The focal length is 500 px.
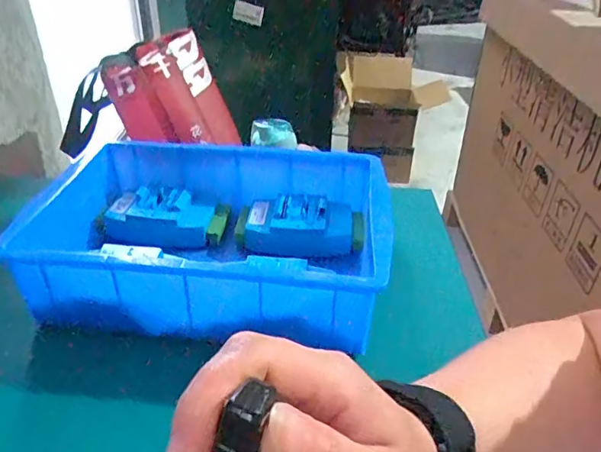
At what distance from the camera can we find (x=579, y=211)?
1098 mm

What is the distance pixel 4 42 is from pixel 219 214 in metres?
0.624

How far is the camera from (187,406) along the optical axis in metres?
0.146

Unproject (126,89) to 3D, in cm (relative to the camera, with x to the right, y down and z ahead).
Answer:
(-19.2, -15.0, 55.5)

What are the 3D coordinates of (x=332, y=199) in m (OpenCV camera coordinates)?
(0.034, -0.027, 0.523)

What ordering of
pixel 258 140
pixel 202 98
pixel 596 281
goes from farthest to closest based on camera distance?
1. pixel 596 281
2. pixel 202 98
3. pixel 258 140

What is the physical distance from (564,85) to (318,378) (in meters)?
1.399

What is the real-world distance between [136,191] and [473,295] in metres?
1.231

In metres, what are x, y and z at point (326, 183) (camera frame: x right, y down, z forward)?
(0.027, -0.044, 0.522)

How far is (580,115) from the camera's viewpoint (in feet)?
3.931

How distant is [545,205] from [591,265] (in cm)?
27.2

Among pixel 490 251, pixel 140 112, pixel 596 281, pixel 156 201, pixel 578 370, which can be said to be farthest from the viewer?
pixel 490 251

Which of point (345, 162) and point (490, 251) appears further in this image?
point (490, 251)

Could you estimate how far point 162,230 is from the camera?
49.0 cm

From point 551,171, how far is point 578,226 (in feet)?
0.571

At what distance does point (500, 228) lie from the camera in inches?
54.50

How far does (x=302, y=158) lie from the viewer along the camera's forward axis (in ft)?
1.714

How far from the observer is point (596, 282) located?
1.054 meters

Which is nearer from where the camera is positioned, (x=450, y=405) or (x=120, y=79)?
(x=450, y=405)

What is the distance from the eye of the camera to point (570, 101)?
1224mm

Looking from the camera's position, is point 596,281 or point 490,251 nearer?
point 596,281

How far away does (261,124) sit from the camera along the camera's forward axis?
73.2 cm

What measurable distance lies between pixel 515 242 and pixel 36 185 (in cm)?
117.6
